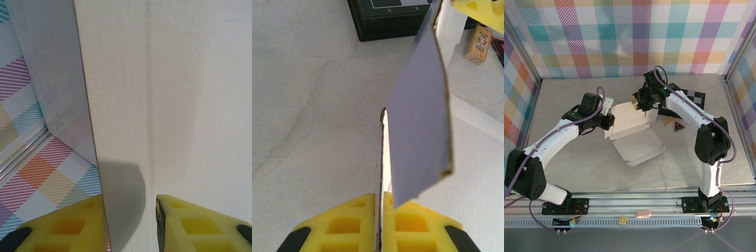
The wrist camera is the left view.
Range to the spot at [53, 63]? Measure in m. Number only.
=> 0.382
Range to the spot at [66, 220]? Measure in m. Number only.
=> 0.072
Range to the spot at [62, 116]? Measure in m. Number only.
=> 0.543
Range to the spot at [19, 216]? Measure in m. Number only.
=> 0.616
